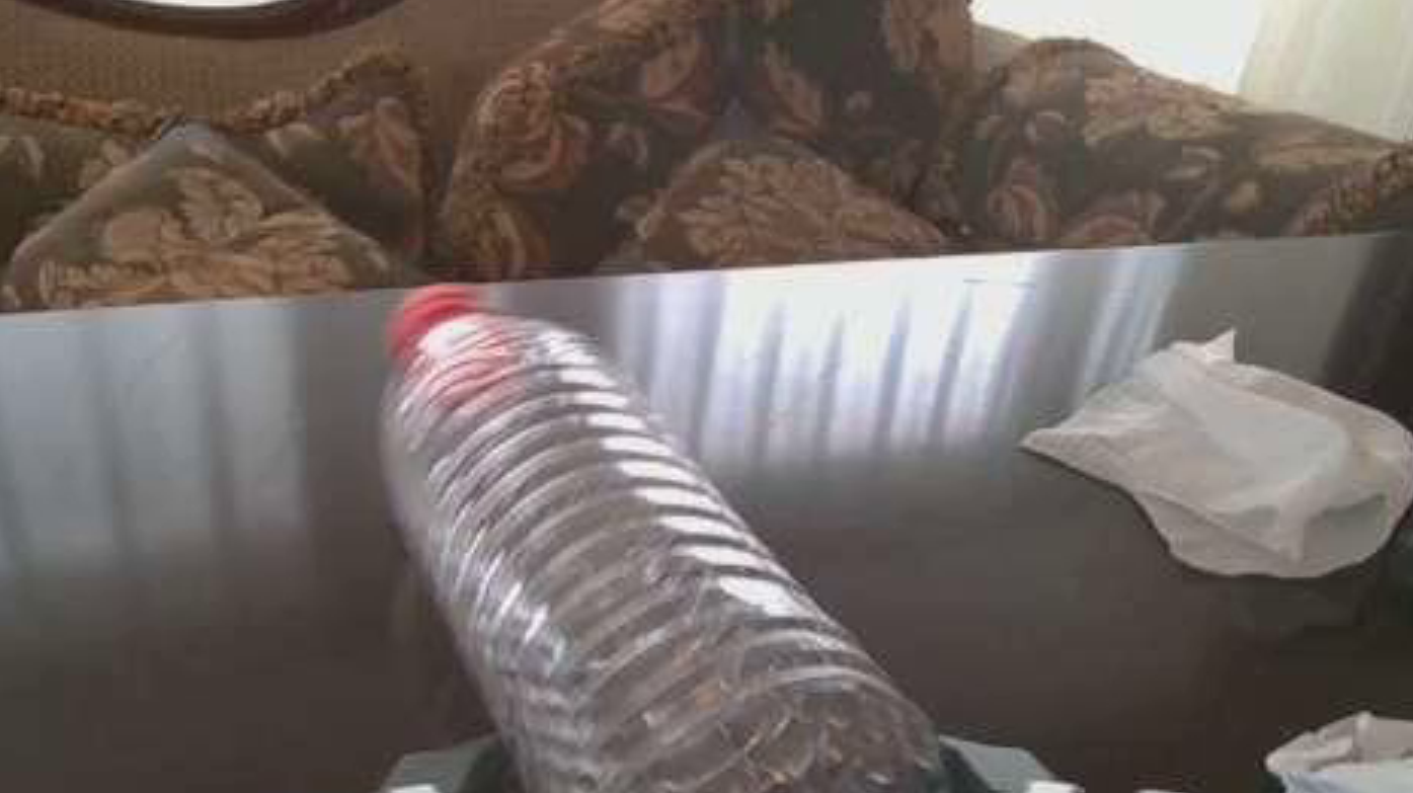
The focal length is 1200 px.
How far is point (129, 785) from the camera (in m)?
0.242
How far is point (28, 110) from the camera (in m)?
1.254
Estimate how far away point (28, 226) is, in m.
1.220
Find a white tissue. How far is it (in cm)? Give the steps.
Pixel: (1259, 472)
Edge pixels: (1102, 390), (1383, 542)
Size in pixels = √((1383 − 1102)² + (542 − 390)²) = 319 px
Actual size ≈ 9.4 cm
Distance from the camera = focal length × actual size ÷ size in pixels = 1200 × 9.4 ÷ 319 = 35.4 cm
